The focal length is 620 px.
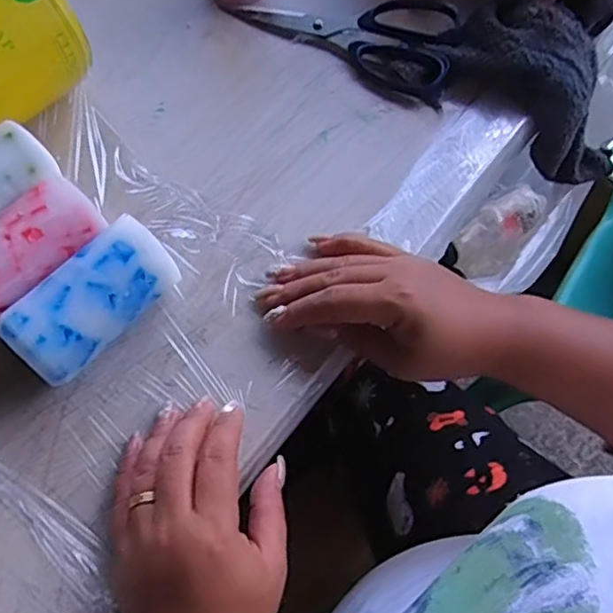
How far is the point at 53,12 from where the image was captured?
1.269 ft

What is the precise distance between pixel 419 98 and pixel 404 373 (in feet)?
0.718

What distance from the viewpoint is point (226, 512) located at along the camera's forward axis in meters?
0.299

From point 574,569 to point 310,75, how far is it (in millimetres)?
371

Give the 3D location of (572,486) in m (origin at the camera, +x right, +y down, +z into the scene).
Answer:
(0.116, 0.079, 0.272)

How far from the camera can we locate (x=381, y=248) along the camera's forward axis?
15.26 inches

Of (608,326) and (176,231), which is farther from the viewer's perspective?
(176,231)

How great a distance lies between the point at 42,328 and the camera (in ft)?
1.056

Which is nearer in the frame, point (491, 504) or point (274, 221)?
point (274, 221)

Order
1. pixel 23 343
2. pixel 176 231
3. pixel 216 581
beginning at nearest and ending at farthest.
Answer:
pixel 216 581
pixel 23 343
pixel 176 231

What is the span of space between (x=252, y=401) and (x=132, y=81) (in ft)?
0.858

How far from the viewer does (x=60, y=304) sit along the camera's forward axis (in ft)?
1.073

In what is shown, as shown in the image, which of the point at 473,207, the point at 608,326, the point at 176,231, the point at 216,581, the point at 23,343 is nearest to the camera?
the point at 216,581

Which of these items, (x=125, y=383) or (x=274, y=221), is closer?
(x=125, y=383)

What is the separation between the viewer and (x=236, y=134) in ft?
1.463

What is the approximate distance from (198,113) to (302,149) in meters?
0.084

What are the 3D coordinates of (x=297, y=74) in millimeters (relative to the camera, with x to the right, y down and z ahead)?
(-7, -175, 467)

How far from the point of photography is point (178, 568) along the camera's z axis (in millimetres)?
285

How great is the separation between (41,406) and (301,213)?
203 millimetres

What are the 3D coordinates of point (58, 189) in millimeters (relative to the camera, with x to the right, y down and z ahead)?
(-146, -69, 361)

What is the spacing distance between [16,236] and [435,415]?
38.7 cm

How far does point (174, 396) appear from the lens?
0.362 meters

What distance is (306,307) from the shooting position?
1.174 feet
